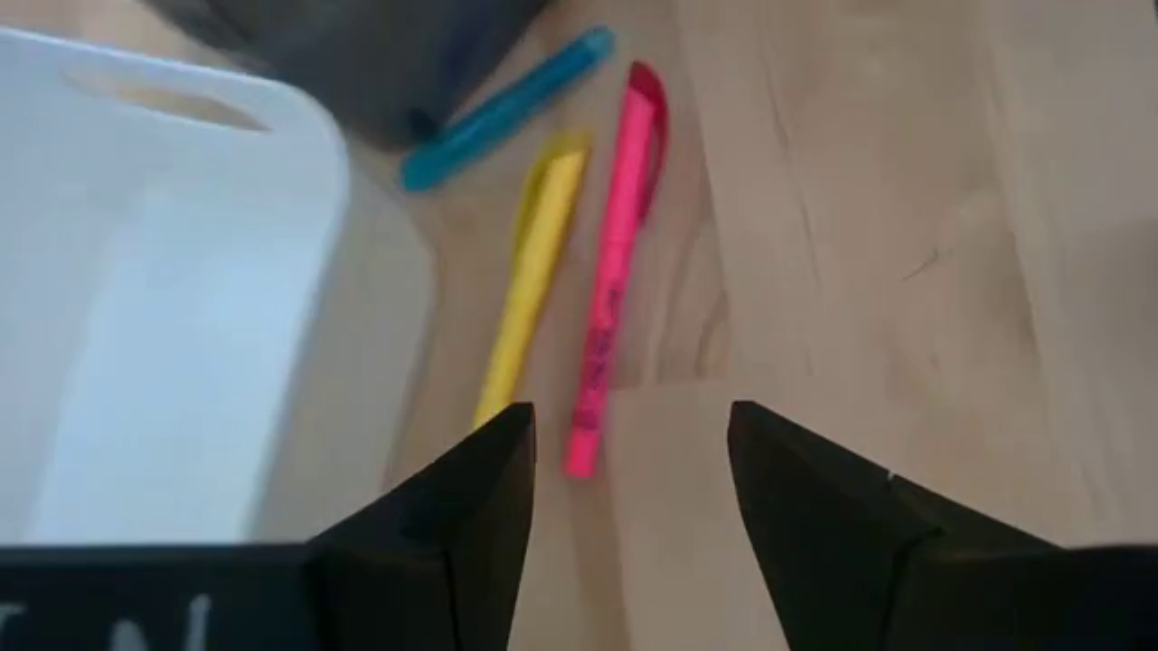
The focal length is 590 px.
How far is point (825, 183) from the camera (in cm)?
19.8
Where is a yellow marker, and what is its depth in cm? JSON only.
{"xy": [556, 172], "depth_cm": 19.4}
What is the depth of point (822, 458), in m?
0.08
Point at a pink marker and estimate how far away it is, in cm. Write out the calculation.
Position in the image: (641, 147)
Edges: (586, 477), (653, 72)
Span in the image = √((653 - 586)² + (477 - 72)²) = 411 px
Real span ≈ 13.6 cm
Distance from the camera = focal length × real span / span in the image = 590 × 13.6 / 411 = 19.5 cm
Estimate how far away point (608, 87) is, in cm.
20.9
